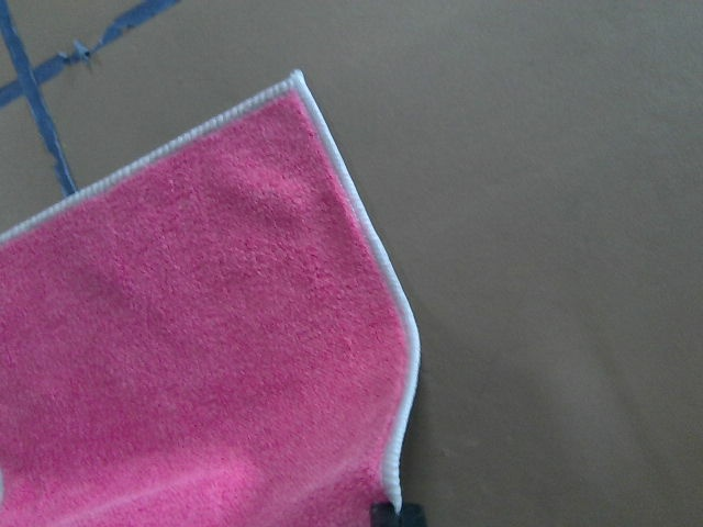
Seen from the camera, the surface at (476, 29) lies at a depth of 0.230 m.
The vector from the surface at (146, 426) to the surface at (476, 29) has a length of 0.251 m.
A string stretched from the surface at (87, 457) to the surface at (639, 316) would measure 0.280 m.
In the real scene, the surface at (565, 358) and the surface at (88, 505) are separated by 0.249 m, point to point.
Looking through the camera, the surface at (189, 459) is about 0.254 m away.
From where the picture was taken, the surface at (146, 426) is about 0.259 m away.
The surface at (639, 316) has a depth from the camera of 0.219 m.
